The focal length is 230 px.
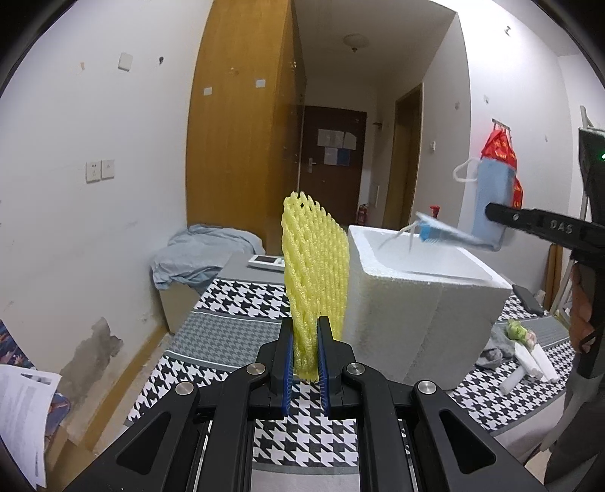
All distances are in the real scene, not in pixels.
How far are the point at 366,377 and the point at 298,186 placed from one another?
13.126 ft

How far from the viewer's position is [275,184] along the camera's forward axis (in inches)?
66.53

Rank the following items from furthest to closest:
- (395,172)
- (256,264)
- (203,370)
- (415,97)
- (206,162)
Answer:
(395,172) → (415,97) → (206,162) → (256,264) → (203,370)

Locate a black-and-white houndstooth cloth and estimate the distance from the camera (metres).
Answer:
[242, 303], 0.415 metres

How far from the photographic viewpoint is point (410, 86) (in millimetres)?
1821

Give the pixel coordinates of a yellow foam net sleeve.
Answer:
(314, 264)

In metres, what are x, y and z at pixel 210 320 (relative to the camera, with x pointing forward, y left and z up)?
(0.360, 0.156, -0.095)

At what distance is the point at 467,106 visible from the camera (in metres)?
1.01

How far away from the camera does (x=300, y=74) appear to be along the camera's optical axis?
2.16 metres

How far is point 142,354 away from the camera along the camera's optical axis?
998mm

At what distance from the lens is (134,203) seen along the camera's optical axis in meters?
0.90

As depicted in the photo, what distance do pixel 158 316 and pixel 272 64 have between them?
173.9cm

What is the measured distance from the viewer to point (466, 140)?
111.4 cm

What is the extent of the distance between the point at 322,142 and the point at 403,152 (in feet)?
5.05

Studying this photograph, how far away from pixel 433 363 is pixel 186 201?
1.66 metres

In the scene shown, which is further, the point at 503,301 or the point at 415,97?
the point at 415,97

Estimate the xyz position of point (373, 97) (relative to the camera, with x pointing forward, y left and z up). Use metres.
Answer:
(3.120, -1.182, 2.832)

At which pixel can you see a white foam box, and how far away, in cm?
(416,303), 18.7 cm

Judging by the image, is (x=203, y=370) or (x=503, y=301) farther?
(x=203, y=370)

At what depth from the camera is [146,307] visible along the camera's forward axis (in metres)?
1.08
